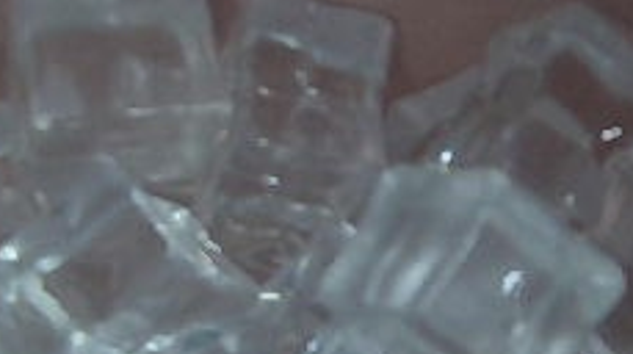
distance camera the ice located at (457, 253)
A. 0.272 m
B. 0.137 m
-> B.
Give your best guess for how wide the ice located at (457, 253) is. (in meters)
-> 0.020 m
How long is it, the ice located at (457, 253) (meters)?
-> 0.029 m
